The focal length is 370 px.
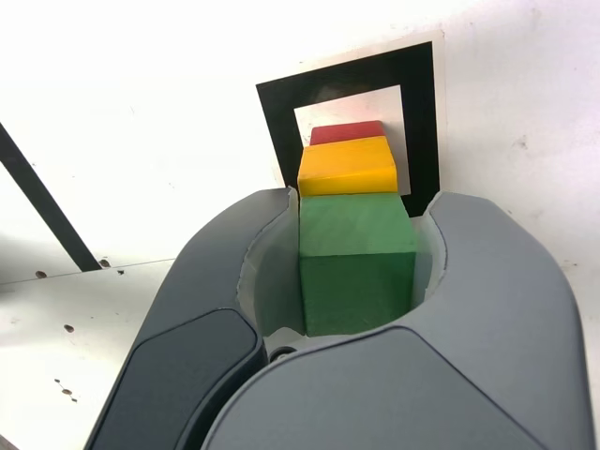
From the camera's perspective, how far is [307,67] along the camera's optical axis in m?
0.202

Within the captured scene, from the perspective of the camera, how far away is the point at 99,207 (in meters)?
0.267

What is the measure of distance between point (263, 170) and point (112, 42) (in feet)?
0.366

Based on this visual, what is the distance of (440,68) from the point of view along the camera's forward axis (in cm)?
19.6

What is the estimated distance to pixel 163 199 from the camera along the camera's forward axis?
0.846ft

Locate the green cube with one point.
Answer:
[355, 262]

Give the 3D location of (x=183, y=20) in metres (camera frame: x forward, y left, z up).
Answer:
(0.195, 0.061, 0.110)

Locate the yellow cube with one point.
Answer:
[346,168]

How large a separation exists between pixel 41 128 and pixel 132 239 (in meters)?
0.095

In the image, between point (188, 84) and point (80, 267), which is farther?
point (80, 267)

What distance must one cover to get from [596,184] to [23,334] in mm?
494

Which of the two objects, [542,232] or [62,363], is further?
[62,363]

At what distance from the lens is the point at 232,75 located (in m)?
0.208

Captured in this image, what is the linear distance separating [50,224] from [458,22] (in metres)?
0.307

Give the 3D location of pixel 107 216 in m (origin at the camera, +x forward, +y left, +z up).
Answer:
(0.271, 0.141, 0.007)

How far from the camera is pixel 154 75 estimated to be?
212mm

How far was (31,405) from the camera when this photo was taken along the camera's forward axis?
43.6cm

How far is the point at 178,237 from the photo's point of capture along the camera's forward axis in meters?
0.276

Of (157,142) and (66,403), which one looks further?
(66,403)
